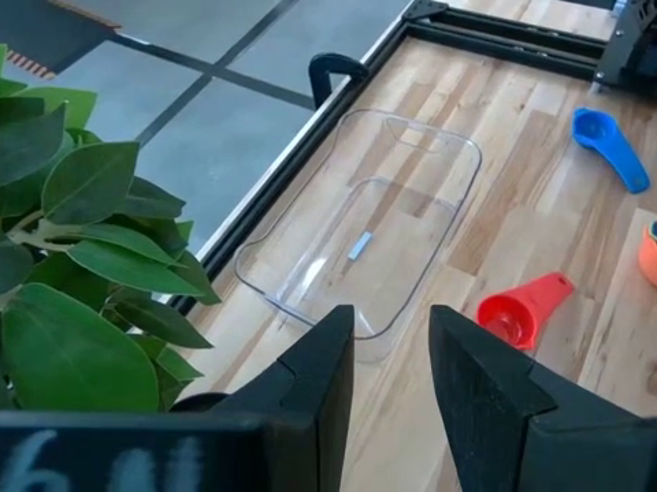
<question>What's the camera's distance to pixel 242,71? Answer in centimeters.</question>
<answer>218.5 centimeters.</answer>
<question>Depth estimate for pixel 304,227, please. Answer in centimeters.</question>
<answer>56.9 centimeters.</answer>
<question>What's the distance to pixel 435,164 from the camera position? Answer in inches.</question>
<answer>23.4 inches.</answer>
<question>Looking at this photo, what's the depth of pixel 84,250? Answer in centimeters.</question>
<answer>12.4 centimeters.</answer>
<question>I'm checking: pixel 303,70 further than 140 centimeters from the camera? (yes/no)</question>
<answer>Yes.</answer>
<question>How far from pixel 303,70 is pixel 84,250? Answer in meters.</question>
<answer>2.167 meters.</answer>
